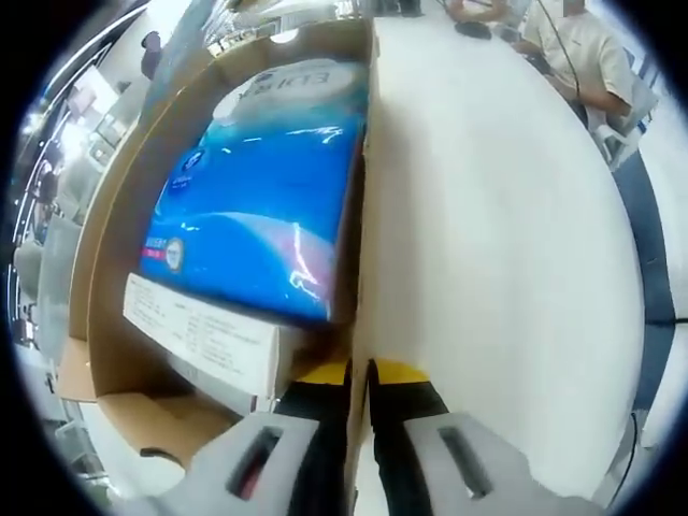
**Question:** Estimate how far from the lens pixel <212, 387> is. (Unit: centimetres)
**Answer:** 10.0 centimeters, roughly.

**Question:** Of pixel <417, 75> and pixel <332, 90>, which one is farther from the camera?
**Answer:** The more distant is pixel <417, 75>.

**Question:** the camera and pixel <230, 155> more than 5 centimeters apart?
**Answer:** Yes

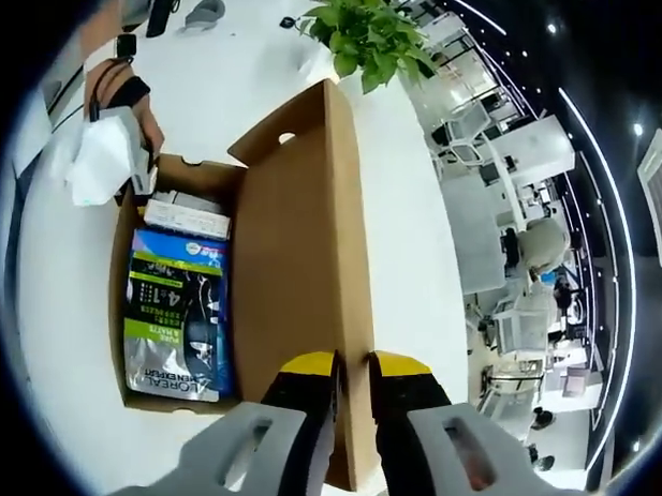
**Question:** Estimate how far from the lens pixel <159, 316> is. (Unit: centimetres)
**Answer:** 19.3 centimeters, roughly.

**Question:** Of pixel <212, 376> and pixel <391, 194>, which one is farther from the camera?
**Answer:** The more distant is pixel <391, 194>.

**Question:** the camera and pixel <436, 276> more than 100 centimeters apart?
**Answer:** No

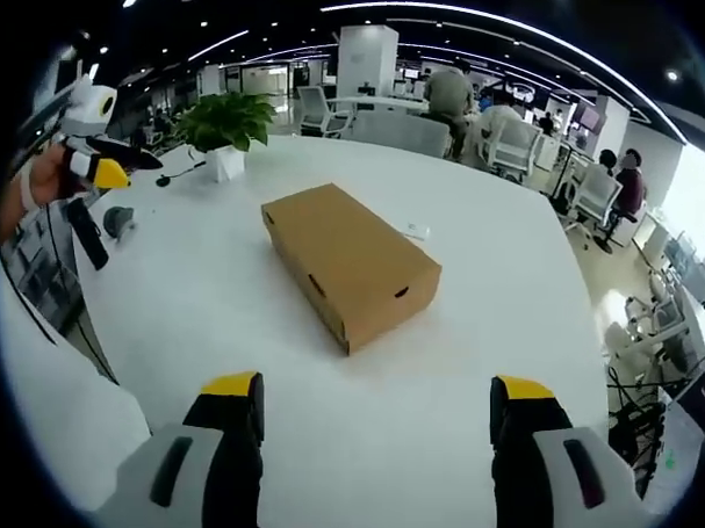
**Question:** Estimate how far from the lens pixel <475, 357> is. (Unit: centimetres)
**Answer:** 30.5 centimeters, roughly.

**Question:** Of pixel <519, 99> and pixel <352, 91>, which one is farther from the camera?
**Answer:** The more distant is pixel <352, 91>.

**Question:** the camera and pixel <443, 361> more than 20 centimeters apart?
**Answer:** Yes

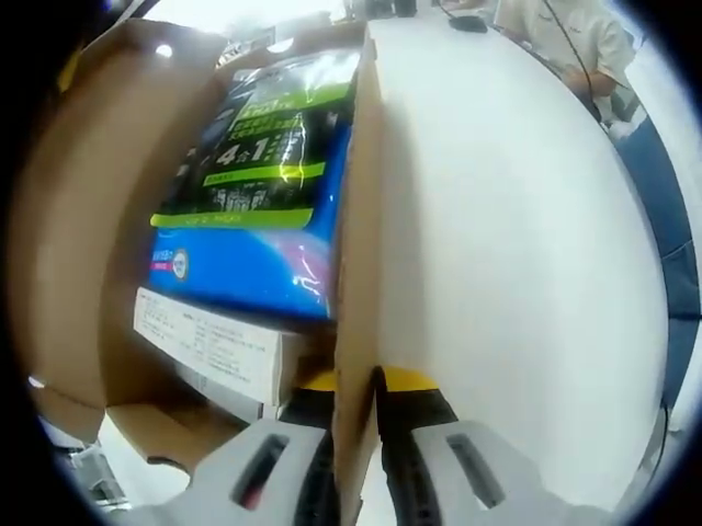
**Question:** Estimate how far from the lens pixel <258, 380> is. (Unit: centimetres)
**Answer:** 6.8 centimeters, roughly.

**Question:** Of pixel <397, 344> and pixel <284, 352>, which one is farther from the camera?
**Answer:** The more distant is pixel <397, 344>.

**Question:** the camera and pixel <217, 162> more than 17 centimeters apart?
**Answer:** No

